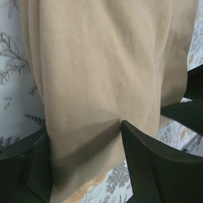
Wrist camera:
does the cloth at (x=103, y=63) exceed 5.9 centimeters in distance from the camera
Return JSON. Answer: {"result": true}
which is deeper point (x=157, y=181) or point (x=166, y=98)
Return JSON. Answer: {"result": "point (x=166, y=98)"}
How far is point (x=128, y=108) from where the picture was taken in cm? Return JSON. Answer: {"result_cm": 15.4}
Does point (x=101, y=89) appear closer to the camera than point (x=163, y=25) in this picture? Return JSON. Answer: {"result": true}
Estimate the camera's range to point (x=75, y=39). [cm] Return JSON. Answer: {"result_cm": 10.9}
